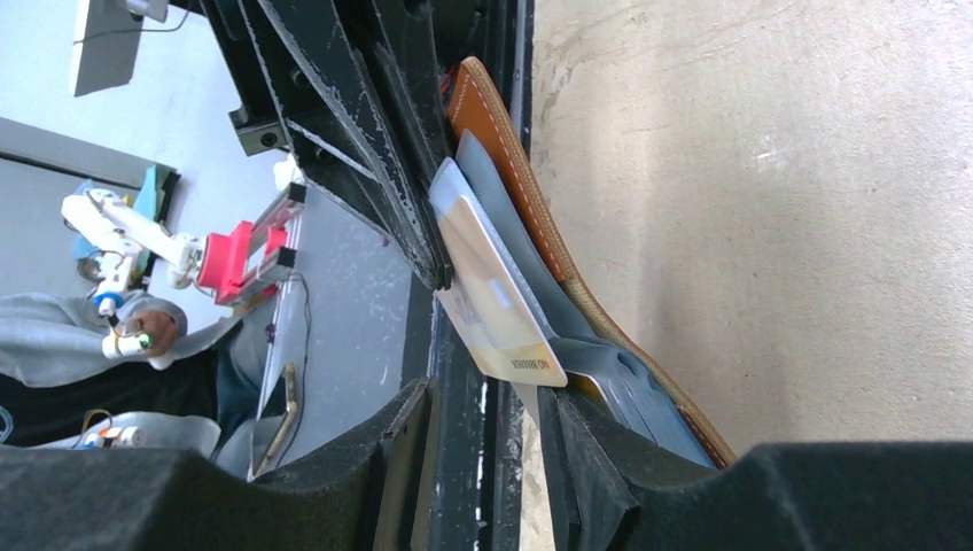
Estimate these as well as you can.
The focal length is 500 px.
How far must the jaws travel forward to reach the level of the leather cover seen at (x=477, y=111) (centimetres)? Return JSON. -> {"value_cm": 3.4}
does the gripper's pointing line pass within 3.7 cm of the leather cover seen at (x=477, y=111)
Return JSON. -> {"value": false}
